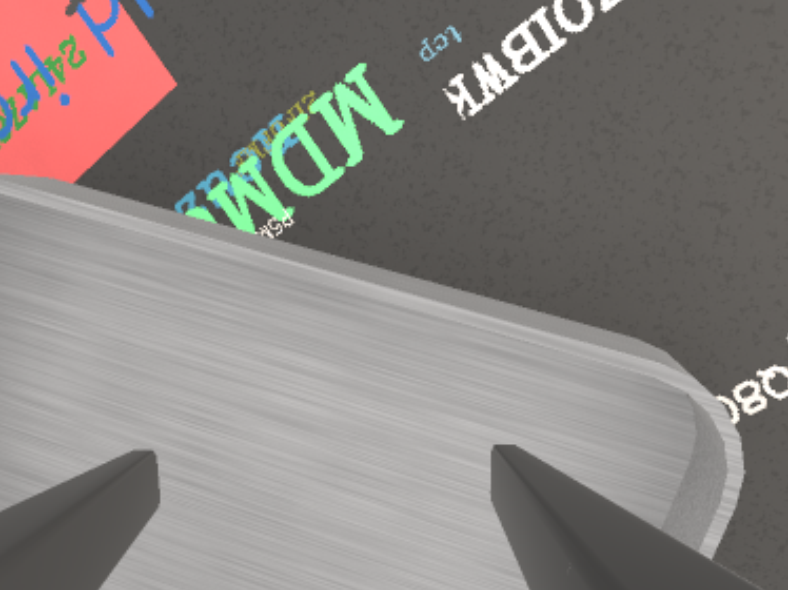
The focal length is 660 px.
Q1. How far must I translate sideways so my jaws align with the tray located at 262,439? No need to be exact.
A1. left by 2 cm

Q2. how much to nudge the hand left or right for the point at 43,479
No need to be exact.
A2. left by 10 cm

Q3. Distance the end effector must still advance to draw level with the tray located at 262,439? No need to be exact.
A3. 5 cm

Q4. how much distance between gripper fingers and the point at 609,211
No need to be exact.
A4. 10 cm

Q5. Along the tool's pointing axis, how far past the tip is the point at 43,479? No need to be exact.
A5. 7 cm

